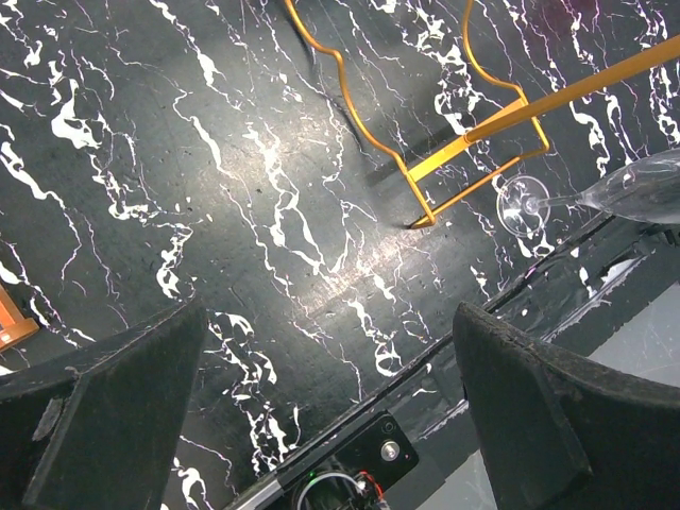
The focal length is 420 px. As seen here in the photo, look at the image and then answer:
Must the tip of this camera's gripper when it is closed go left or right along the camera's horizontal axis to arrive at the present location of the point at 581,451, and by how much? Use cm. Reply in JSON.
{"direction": "right", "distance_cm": 4.5}

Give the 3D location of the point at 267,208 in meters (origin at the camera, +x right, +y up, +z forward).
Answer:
(-0.060, 0.046, 0.388)

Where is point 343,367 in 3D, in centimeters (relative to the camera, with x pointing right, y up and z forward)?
(1.1, -10.8, 41.3)

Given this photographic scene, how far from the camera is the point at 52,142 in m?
0.342

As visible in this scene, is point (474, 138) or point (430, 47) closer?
point (474, 138)

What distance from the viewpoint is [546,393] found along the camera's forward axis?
0.083m

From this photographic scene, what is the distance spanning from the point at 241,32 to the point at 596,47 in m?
0.400

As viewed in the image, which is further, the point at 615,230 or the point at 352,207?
the point at 615,230

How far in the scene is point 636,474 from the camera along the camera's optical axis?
60 millimetres

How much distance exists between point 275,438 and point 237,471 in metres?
0.046

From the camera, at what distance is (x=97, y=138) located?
35.0 cm

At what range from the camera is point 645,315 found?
0.506 m

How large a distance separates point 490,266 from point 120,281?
14.40 inches

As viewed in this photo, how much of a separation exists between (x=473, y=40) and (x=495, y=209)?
179 millimetres

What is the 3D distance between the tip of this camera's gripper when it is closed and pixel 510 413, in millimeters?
69

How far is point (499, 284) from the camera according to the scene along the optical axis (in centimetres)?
45.3

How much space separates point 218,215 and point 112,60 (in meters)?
0.157

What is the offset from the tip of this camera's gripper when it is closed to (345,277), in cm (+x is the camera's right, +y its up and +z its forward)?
(1.5, -0.1, 26.0)

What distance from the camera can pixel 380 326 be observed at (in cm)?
42.1

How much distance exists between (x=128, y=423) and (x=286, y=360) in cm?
31.0

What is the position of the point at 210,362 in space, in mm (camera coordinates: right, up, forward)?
(-111, -96, 381)

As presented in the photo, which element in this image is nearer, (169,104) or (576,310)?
(169,104)

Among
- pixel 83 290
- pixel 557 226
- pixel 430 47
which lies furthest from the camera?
pixel 557 226

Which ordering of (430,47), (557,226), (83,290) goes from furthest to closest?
(557,226) > (430,47) > (83,290)

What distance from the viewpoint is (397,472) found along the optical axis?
43.1 centimetres

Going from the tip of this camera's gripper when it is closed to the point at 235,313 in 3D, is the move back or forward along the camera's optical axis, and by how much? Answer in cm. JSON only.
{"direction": "forward", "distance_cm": 23.5}

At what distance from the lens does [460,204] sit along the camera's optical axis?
0.437 meters
